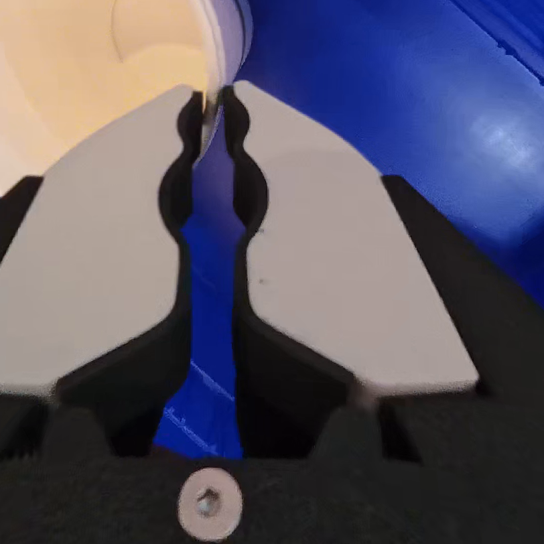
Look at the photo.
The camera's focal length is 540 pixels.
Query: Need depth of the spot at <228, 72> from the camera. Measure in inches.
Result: Roughly 5.5in.
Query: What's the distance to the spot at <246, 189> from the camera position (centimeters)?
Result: Roughly 10.0cm from the viewpoint.
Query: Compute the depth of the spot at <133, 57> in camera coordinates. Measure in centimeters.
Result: It's roughly 16.8cm from the lens.
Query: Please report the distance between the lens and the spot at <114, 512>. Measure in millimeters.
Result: Approximately 55mm.
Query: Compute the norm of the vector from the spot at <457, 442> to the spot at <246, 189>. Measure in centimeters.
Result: ~5.3cm
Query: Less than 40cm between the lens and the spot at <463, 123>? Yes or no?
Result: Yes.
